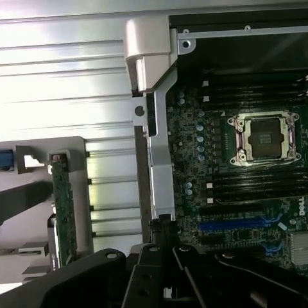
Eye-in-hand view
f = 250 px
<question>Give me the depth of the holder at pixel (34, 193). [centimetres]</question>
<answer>32.5</answer>
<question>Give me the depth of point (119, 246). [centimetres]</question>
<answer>37.1</answer>
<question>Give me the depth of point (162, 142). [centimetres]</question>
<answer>21.7</answer>
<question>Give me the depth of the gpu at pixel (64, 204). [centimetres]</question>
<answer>31.0</answer>
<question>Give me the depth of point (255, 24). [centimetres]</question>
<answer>20.4</answer>
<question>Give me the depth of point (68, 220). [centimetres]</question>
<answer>31.4</answer>
